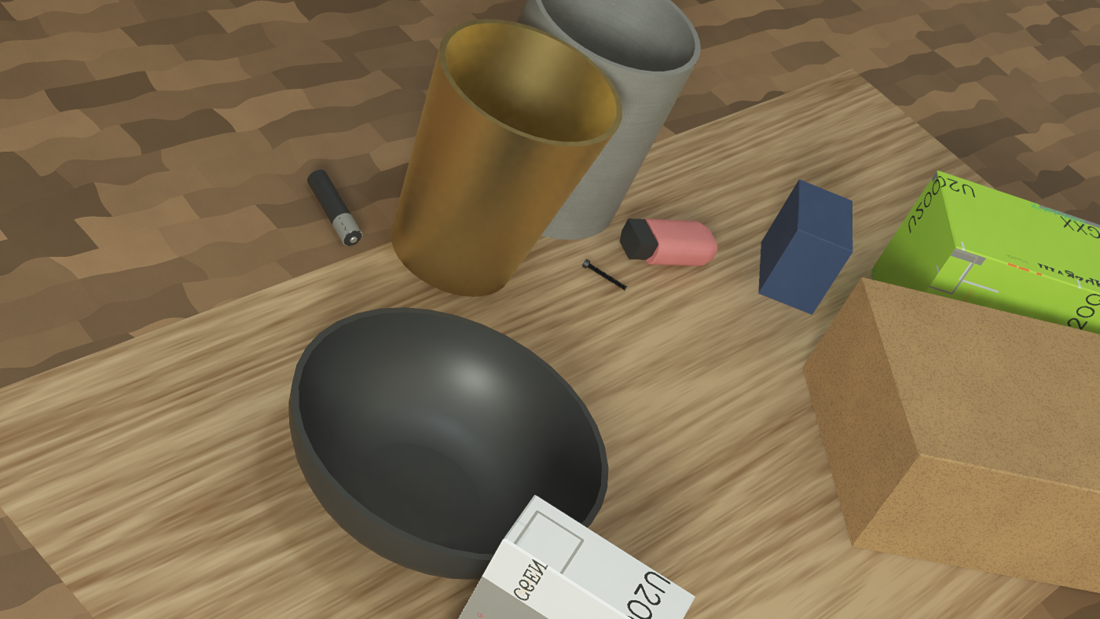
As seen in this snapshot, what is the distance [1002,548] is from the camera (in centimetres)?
93.0

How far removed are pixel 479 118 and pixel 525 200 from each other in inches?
1.97

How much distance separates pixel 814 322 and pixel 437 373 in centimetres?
25.9

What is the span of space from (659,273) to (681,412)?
102 mm

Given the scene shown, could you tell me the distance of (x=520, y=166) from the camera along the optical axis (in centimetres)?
87.6

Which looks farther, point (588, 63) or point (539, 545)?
point (588, 63)

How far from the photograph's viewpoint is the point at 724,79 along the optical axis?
46.65 inches

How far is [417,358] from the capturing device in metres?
0.86

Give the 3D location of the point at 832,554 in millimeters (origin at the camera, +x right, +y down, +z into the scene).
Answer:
(132, 114, 909)

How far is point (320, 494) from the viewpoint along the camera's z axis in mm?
768

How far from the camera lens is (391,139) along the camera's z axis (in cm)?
101.3

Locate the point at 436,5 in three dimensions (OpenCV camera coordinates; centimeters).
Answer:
(-6.5, -17.5, 112.2)

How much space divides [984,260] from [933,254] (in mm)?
30

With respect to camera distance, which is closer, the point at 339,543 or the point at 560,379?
the point at 339,543

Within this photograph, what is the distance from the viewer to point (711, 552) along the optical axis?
87.9cm

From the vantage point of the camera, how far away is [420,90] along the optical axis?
3.459ft

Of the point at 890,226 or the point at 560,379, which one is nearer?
the point at 560,379
